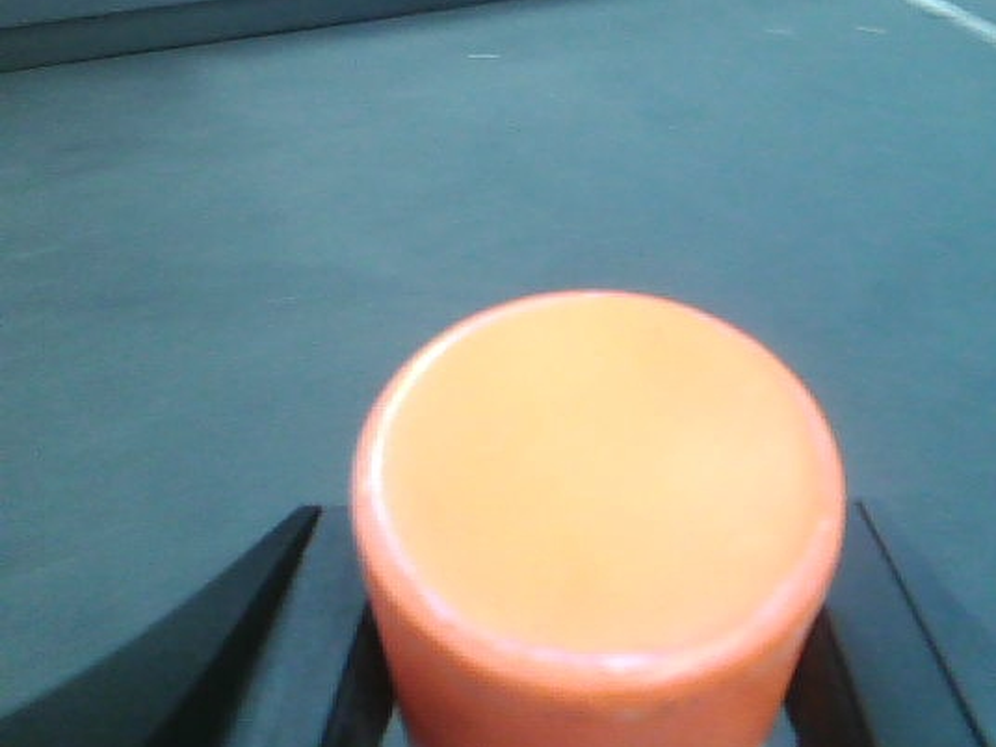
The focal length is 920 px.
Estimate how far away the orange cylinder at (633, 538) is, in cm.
8.5
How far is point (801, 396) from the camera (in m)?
0.10
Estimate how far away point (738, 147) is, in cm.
73.6
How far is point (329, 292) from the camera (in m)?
0.58
